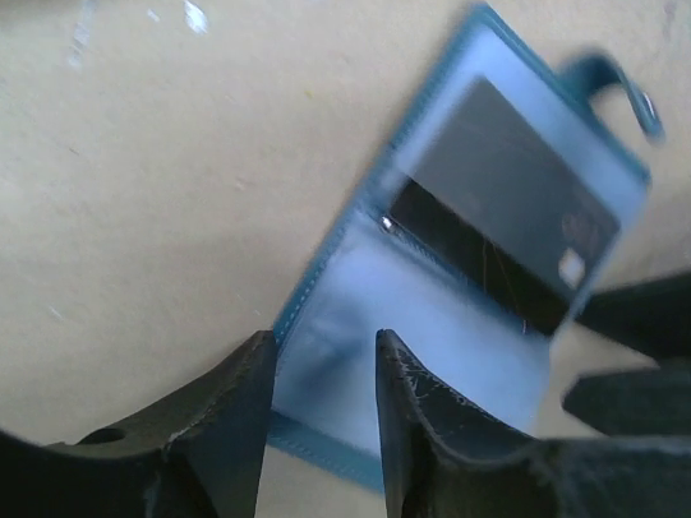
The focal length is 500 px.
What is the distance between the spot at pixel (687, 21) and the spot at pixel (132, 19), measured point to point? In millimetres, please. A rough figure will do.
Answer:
215 mm
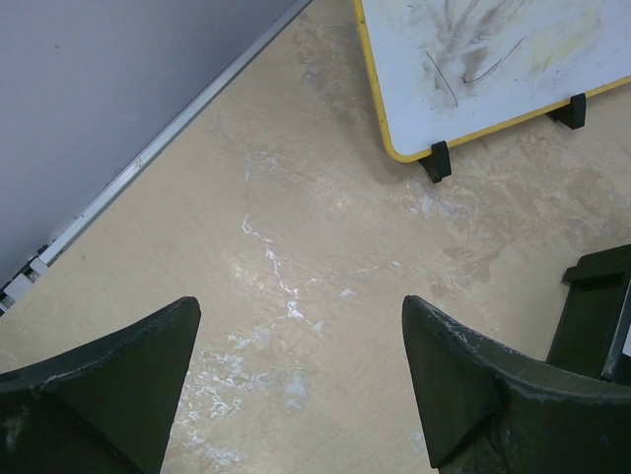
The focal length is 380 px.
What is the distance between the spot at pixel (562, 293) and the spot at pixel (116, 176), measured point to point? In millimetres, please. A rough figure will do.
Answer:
440 mm
